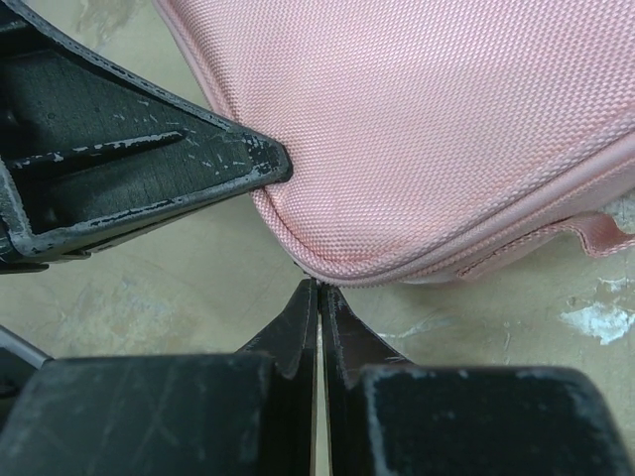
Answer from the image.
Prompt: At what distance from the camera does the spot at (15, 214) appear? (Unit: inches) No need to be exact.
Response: 4

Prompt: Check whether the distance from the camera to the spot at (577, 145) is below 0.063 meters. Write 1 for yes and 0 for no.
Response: 0

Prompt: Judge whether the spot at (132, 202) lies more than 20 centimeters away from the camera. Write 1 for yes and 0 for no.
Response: 0

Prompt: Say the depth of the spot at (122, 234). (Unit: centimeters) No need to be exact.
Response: 13

